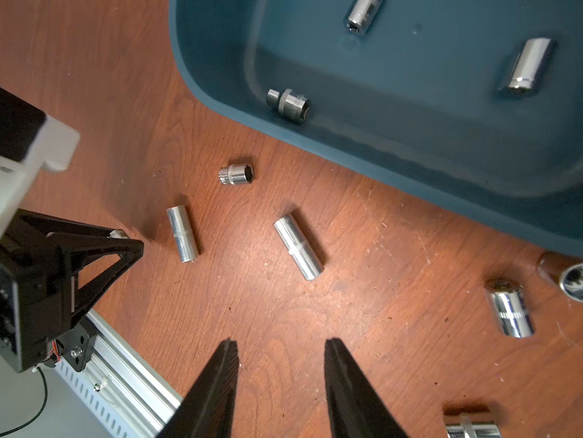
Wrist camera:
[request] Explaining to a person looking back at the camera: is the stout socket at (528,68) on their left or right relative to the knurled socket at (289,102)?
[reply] Left.
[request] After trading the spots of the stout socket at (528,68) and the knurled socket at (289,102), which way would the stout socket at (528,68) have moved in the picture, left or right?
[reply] Left.
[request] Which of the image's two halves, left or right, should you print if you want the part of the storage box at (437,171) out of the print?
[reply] Left.
